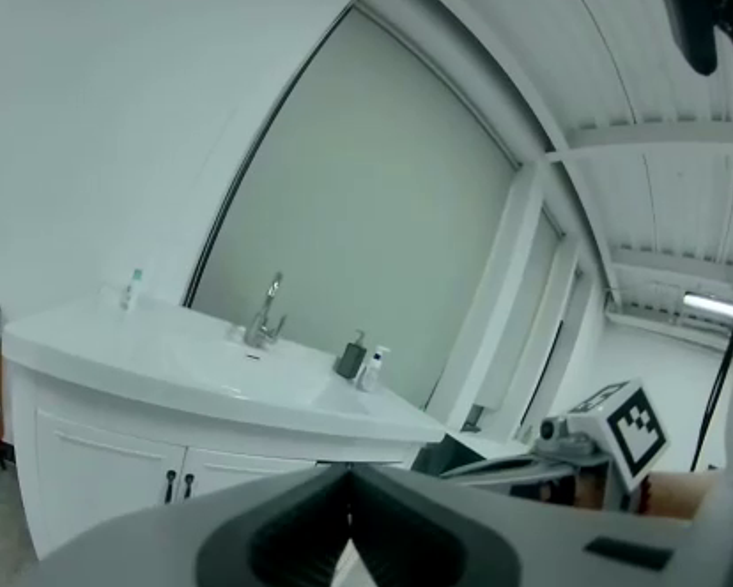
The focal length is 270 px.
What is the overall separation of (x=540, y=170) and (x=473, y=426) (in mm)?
2263

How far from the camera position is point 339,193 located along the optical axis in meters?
1.18

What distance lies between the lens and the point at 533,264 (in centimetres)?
220.1

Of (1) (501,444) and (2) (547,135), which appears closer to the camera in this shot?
(2) (547,135)

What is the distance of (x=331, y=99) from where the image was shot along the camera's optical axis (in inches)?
43.67

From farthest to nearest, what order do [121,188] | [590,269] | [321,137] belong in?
1. [590,269]
2. [321,137]
3. [121,188]

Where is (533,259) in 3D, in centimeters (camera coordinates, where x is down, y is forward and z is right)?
(-33.8, 218.4, 147.3)

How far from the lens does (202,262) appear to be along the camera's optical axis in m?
0.92

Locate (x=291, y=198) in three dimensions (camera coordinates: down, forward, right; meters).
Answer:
(-0.400, 1.078, -0.308)

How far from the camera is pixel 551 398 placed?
100.77 inches

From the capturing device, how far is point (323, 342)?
123.3 centimetres

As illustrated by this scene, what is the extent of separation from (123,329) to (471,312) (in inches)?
70.97

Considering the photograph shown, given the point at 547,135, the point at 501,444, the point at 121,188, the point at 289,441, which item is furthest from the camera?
the point at 501,444

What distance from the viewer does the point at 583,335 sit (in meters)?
2.70

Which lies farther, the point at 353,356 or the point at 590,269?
the point at 590,269

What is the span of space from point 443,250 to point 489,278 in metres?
0.45

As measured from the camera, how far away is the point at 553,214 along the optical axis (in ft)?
7.34

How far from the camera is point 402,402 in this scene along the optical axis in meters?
0.85

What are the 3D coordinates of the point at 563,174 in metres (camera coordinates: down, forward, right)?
(-1.079, 1.985, 1.691)

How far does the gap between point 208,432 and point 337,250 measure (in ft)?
3.10

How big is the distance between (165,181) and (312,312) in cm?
76.4

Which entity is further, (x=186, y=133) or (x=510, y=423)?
(x=510, y=423)

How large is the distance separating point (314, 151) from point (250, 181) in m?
0.31
